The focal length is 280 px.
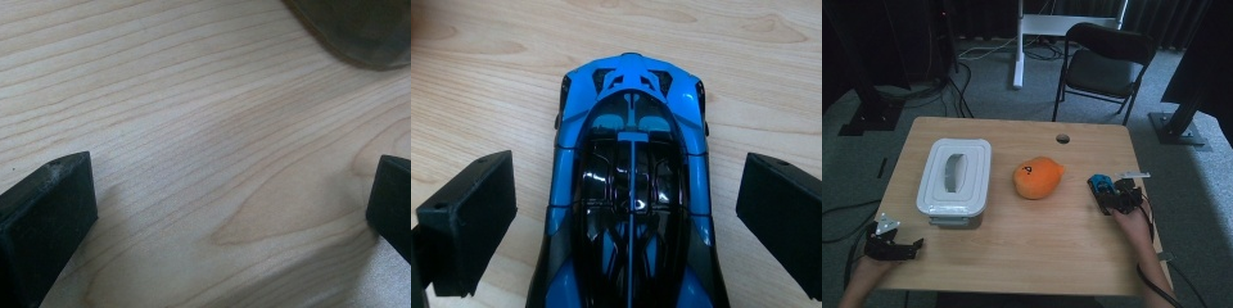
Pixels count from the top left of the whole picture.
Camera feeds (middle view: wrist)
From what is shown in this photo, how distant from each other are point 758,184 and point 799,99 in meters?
0.099

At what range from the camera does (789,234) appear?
7.4 cm

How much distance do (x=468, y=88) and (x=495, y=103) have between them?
2.1 cm

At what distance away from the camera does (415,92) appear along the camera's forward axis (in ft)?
0.508

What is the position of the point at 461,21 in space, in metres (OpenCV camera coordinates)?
(-0.105, -0.090, 0.181)

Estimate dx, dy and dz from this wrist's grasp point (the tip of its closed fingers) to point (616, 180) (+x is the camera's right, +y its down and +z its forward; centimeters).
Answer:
(-0.2, 0.2, -2.5)

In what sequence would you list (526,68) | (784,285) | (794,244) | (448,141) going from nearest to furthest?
1. (794,244)
2. (784,285)
3. (448,141)
4. (526,68)

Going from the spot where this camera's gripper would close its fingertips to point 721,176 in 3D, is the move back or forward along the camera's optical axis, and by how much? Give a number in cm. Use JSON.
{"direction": "forward", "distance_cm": 2.4}

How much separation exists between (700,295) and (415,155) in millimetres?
146

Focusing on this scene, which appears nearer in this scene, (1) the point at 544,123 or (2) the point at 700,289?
(2) the point at 700,289

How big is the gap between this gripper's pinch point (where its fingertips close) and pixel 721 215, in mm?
53

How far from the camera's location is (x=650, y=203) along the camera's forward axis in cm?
8.6

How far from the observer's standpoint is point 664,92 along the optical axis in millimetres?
112

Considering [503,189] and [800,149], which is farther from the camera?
[800,149]

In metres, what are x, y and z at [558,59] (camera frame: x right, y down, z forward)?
(-0.036, -0.057, 0.167)

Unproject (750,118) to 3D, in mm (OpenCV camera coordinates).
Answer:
(70, -19, 151)

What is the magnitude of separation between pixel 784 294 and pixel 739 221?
32 mm

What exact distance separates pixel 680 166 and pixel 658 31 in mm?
118

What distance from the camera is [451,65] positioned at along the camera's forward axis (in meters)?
0.164

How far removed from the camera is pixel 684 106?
0.116 m

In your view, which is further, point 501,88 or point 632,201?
point 501,88

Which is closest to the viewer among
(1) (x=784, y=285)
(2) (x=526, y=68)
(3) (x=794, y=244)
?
(3) (x=794, y=244)

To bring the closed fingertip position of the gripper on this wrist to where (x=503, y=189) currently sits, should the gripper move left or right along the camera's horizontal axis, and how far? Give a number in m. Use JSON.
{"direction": "left", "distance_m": 0.035}

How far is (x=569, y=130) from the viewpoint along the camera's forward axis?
11.1cm

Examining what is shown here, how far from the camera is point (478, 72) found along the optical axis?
16.2 cm

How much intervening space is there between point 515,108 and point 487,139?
0.023 m

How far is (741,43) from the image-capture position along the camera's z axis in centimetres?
17.5
